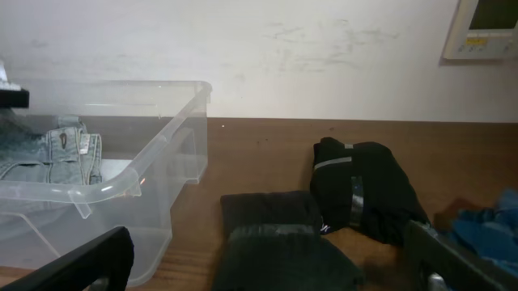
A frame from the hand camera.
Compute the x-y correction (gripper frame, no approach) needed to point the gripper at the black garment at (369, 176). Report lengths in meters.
right by 0.140 meters / down by 0.102 meters
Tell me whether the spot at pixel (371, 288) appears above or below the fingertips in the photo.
below
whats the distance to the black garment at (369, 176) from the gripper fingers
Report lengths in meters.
0.274 meters
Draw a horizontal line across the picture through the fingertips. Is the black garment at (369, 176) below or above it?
above
